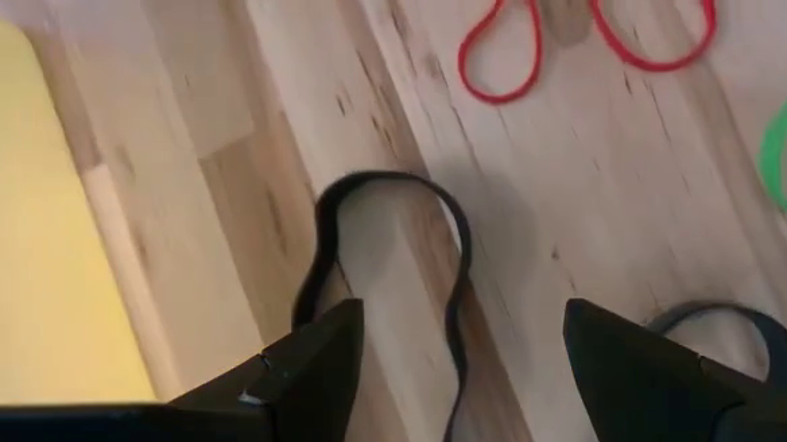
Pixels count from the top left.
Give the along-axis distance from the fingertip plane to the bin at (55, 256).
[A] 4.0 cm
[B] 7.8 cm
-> B
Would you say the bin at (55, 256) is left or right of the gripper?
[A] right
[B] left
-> B
